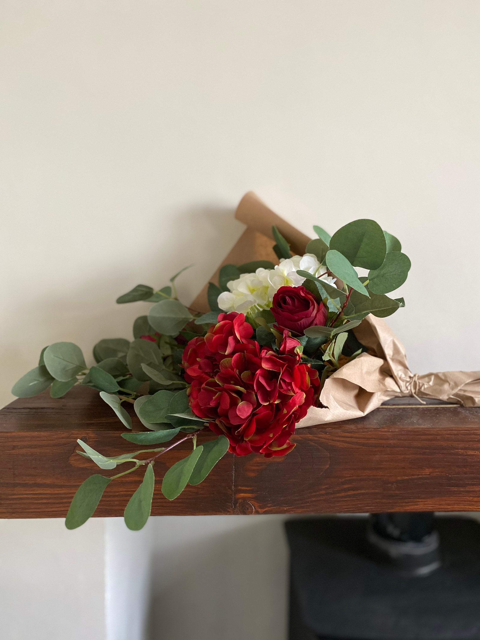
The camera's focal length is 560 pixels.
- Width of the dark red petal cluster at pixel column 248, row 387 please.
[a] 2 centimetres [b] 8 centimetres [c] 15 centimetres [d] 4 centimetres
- c
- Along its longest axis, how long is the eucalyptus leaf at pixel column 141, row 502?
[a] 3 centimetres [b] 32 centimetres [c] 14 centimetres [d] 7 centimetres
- d
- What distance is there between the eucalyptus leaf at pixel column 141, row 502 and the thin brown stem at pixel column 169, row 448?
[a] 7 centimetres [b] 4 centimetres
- a
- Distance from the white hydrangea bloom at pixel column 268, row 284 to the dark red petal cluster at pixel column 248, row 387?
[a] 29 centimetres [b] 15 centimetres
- b
